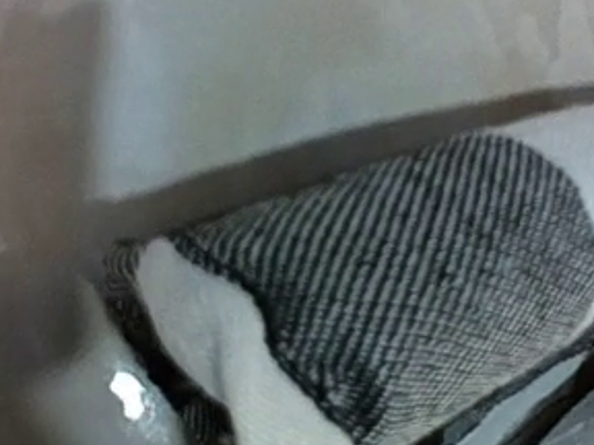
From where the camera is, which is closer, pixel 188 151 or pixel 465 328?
pixel 465 328

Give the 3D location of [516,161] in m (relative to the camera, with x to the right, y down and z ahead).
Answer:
(0.022, -0.006, 0.067)

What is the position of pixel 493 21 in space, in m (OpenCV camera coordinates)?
(0.032, -0.032, 0.107)

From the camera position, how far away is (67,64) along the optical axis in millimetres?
76

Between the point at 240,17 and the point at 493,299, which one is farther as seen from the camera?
the point at 240,17

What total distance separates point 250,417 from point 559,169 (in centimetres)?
3.9

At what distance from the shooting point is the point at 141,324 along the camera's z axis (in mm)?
88

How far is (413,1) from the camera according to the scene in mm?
98

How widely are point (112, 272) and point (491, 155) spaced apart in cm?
4.7

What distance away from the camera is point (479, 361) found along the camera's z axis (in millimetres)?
62

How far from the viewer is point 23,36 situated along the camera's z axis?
0.073 metres

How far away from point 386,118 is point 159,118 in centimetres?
3.4

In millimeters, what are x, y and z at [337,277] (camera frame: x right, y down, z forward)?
(3, 5, 59)

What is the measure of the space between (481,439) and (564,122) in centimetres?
6.0

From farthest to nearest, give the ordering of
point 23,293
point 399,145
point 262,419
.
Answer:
1. point 399,145
2. point 23,293
3. point 262,419

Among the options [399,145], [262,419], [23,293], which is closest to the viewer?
[262,419]

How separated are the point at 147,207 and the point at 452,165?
3.9 cm

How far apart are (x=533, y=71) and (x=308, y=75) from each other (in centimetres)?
4.5

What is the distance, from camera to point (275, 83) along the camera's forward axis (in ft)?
0.296

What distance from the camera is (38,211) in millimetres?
79

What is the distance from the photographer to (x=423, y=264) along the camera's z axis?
6.1 cm

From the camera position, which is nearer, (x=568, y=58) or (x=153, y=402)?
(x=153, y=402)

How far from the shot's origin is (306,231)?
0.062 metres
